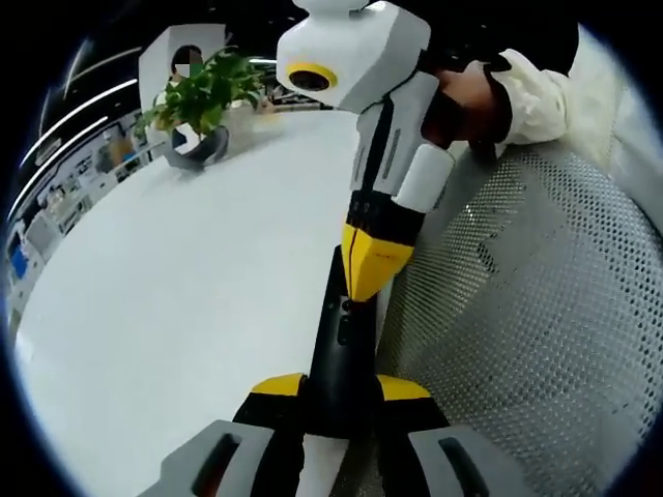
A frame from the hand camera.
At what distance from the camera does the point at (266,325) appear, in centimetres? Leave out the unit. 15.2
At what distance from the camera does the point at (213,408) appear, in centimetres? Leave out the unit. 10.3
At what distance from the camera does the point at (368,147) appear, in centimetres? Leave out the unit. 12.1
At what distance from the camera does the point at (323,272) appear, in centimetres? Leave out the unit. 18.9
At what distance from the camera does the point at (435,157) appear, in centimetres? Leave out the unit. 7.6
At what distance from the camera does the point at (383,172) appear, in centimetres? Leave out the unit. 9.7
